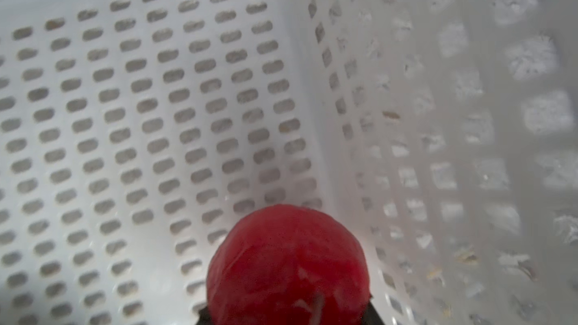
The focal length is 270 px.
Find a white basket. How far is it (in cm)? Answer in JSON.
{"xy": [428, 82], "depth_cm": 7.4}
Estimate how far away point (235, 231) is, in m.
0.081
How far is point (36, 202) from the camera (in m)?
0.130
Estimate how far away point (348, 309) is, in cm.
7.1
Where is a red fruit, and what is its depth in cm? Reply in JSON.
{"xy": [287, 273], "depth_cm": 6.9}
